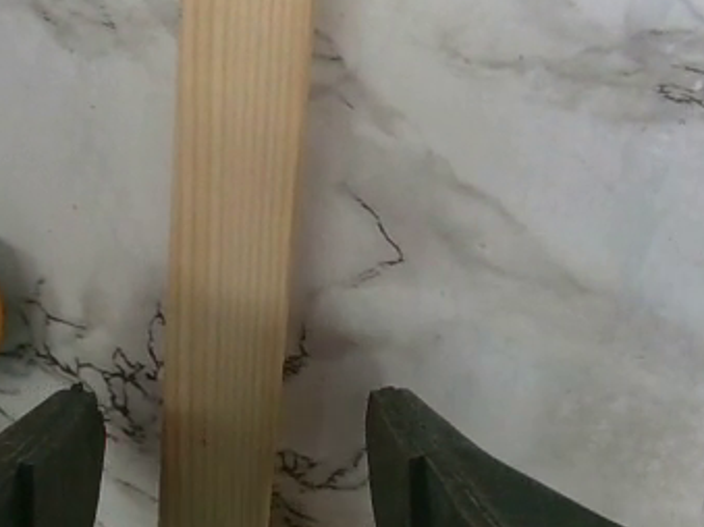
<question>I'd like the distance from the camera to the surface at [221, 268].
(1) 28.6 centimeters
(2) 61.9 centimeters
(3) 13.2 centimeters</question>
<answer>3</answer>
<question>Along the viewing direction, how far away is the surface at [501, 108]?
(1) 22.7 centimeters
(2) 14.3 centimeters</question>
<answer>2</answer>
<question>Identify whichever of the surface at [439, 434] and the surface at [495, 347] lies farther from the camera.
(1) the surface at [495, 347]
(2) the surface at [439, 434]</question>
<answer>1</answer>
